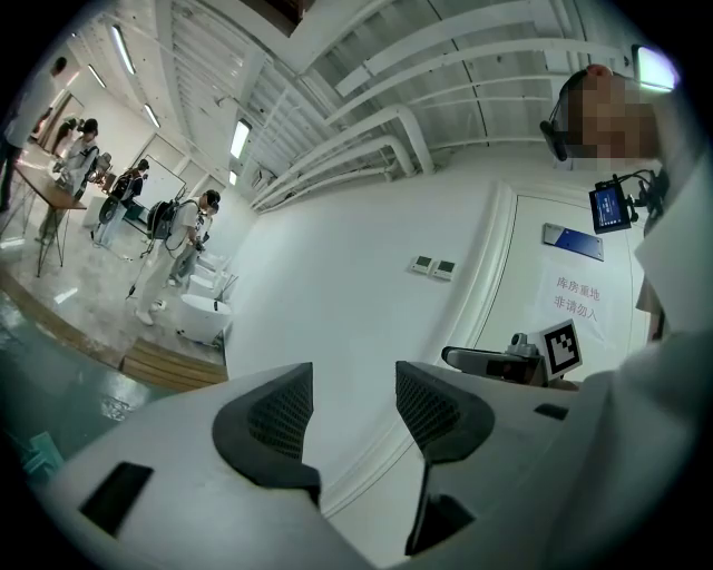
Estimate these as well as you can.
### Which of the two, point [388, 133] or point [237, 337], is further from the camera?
Point [237, 337].

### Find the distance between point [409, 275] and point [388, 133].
Roughly 1026 millimeters.

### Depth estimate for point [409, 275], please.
Roughly 772 millimeters.

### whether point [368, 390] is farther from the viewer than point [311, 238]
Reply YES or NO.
NO.

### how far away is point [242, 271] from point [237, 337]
Roughly 1748 millimeters.

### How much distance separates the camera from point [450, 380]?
Roughly 61 millimeters.

